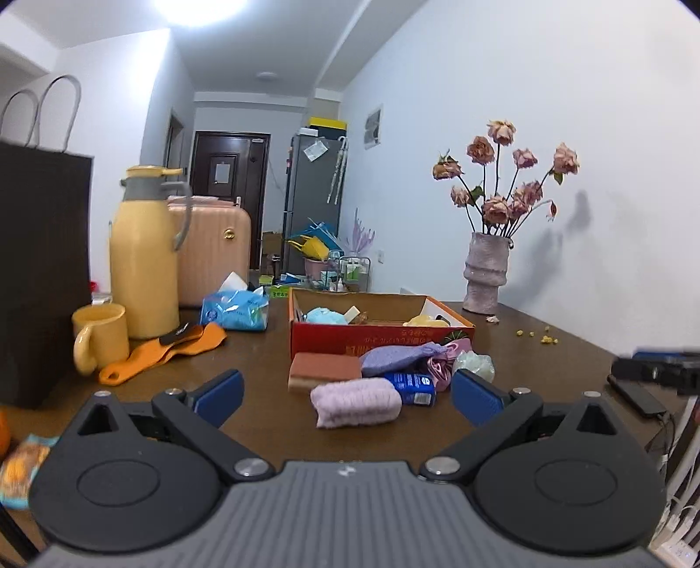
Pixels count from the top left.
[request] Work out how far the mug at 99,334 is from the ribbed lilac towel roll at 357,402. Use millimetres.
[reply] 380 mm
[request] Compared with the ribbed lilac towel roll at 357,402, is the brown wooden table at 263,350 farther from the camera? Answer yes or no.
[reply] Yes
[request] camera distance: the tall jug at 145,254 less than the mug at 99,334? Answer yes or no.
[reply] No
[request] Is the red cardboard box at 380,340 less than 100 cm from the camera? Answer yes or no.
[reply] Yes
